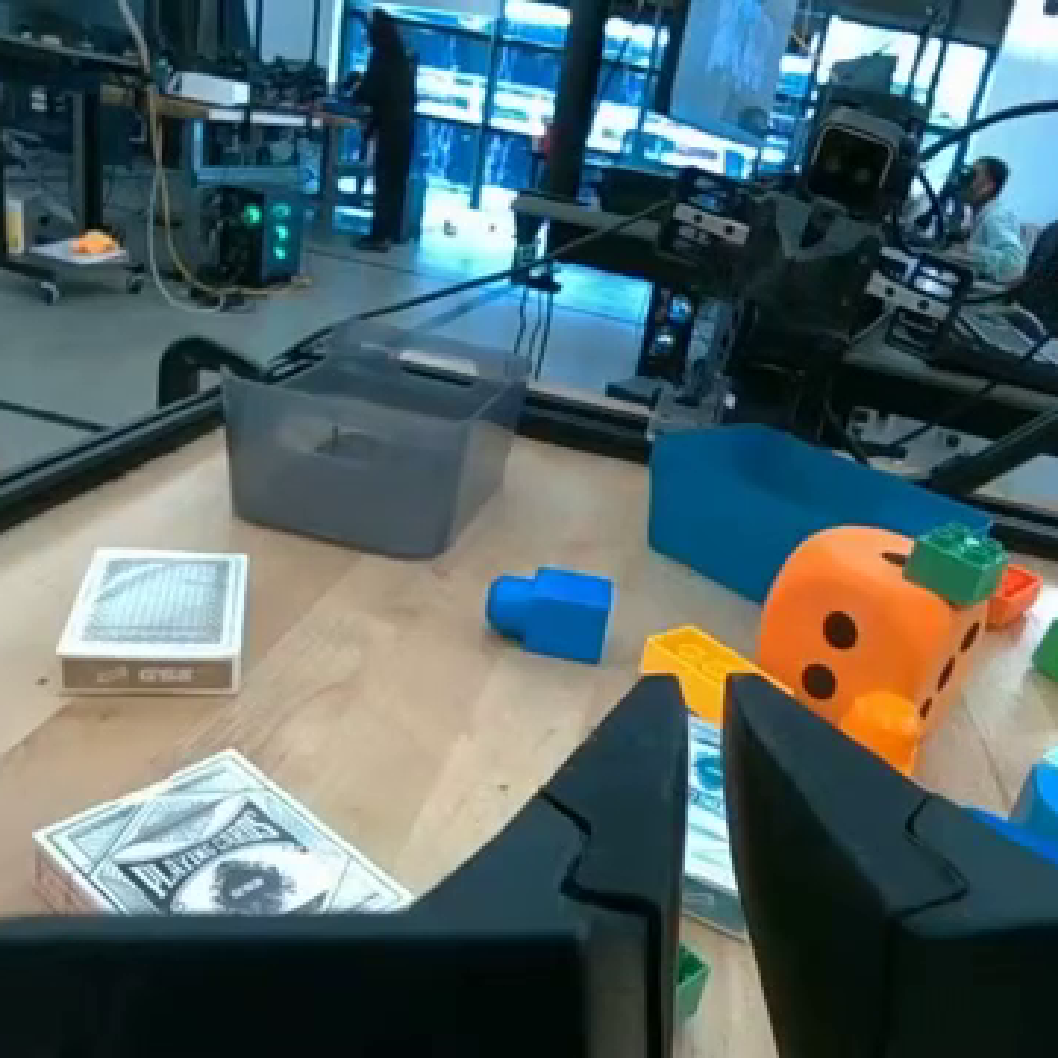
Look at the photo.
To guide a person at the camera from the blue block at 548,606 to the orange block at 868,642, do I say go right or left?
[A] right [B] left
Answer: A
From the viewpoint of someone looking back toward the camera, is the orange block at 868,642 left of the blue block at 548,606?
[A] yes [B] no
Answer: A
